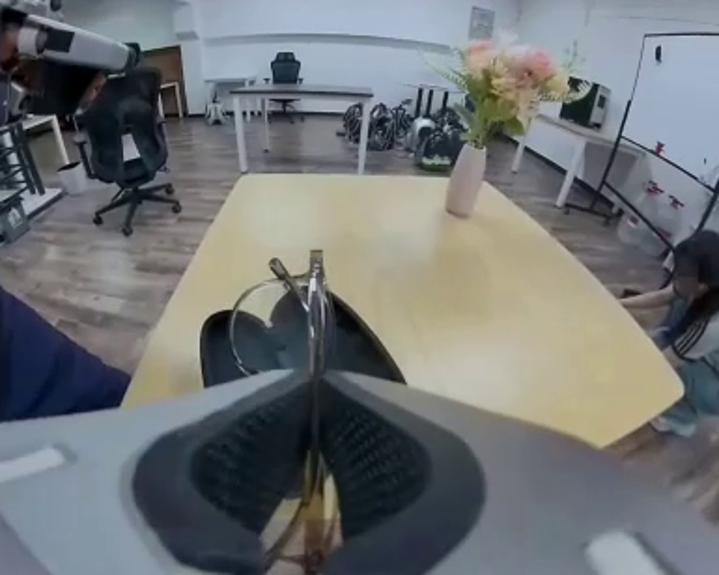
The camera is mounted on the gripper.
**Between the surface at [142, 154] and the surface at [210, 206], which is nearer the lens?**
The surface at [142, 154].

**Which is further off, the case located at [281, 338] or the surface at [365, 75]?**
The surface at [365, 75].

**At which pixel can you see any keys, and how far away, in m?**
No keys in view.

